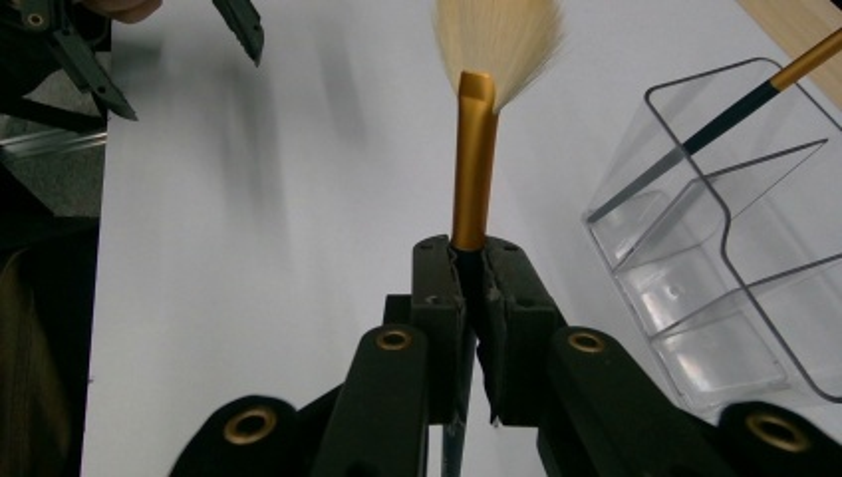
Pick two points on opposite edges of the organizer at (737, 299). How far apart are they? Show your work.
True span ~ 15.9 cm
Edges: (712, 72), (712, 412)
Span in the image = 412 - 72 = 340 px
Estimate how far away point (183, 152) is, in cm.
31.5
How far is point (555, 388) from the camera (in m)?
0.065
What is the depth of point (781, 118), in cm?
18.6
